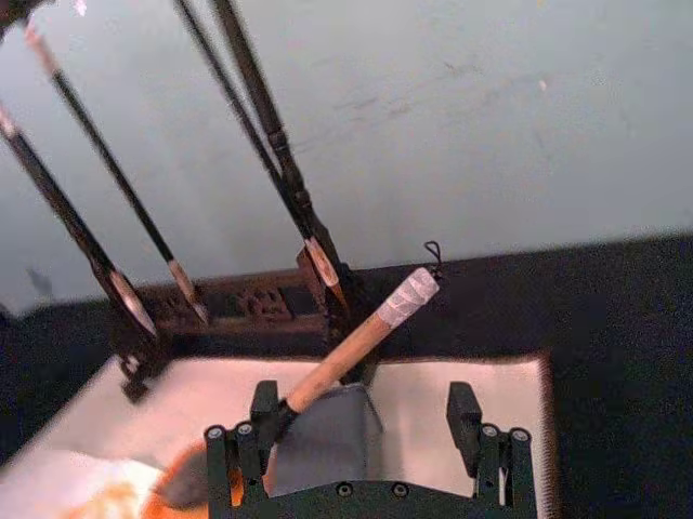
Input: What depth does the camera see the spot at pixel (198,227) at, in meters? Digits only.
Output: 0.57
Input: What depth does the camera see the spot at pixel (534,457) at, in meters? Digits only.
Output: 0.25
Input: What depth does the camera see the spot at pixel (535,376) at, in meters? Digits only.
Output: 0.29
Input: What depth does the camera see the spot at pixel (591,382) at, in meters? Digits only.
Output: 0.28
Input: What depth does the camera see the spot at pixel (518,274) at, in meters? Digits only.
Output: 0.39
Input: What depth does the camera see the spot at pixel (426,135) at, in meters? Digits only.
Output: 0.40
